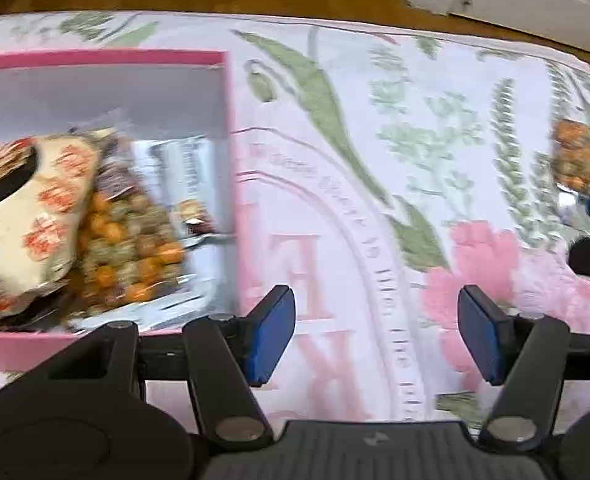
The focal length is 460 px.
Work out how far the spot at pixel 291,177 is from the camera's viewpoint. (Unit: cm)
41.5
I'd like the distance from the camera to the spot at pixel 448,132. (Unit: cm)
47.4
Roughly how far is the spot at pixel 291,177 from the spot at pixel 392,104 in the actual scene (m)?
0.153
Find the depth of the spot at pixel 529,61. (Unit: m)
0.577
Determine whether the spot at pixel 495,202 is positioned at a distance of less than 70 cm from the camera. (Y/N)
Y
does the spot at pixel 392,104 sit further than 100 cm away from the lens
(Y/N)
N
